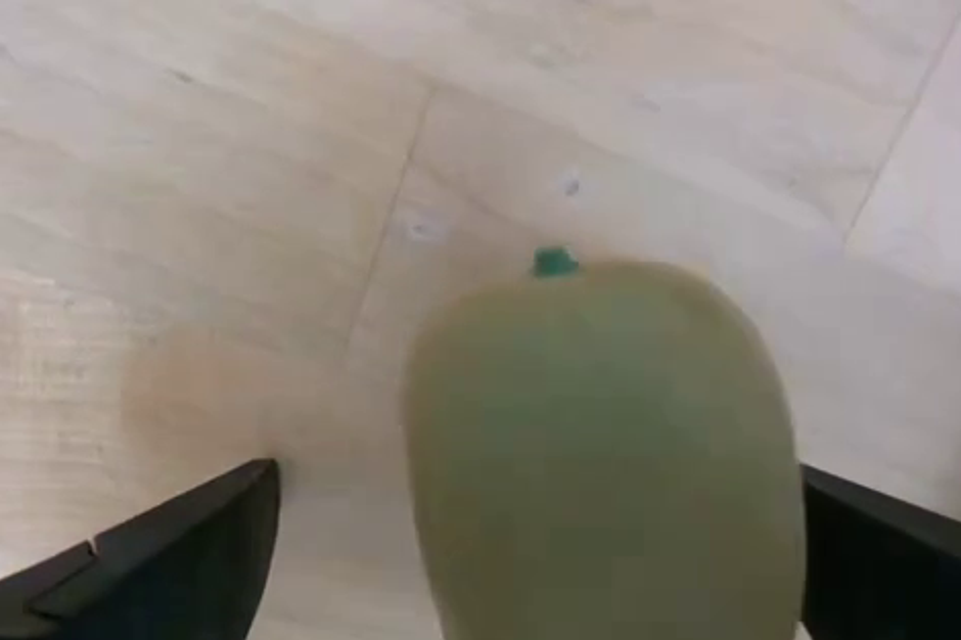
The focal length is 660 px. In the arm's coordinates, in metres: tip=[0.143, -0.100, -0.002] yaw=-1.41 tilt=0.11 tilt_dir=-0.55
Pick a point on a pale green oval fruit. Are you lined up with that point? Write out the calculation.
Pale green oval fruit: at (600, 471)
Spot straight below the gripper: (514, 482)
Offset right in the picture ≈ 0.005 m
Offset up in the picture ≈ 0.014 m
Picture right, in the arm's axes = (cos(yaw), sin(yaw)) = (cos(-1.41), sin(-1.41)) = (0.160, -0.987)
Picture up, in the arm's axes = (-sin(yaw), cos(yaw)) = (0.987, 0.160)
Move = offset right * picture right + offset up * picture up = 0.005 * (0.160, -0.987) + 0.014 * (0.987, 0.160) = (0.015, -0.003) m
New position = tip + move = (0.143, -0.100) + (0.015, -0.003) = (0.158, -0.103) m
Distance to move = sqrt(0.015^2 + (-0.003)^2) = 0.015 m
Lined up (within 0.02 m)? 0.015 < 0.02, so yes
